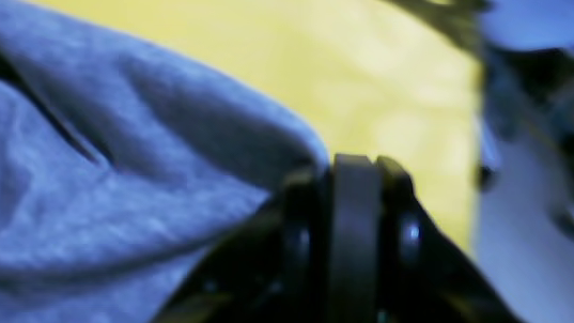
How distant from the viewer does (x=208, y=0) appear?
269 millimetres

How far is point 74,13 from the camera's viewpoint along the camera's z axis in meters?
0.230

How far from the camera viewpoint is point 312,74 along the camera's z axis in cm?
28.2

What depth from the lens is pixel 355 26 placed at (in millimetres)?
312

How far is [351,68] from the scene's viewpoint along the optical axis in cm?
29.6

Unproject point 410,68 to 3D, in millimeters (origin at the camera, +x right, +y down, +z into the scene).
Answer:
(67, -49, 316)

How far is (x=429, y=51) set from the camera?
32.9 centimetres

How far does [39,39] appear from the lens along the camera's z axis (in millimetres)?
191

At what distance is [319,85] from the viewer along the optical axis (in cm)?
28.2

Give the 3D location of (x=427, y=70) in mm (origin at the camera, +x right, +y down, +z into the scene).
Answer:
(78, -50, 323)

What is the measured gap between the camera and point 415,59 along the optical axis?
0.322 metres

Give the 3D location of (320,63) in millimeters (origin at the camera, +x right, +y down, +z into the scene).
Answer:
(17, -46, 287)
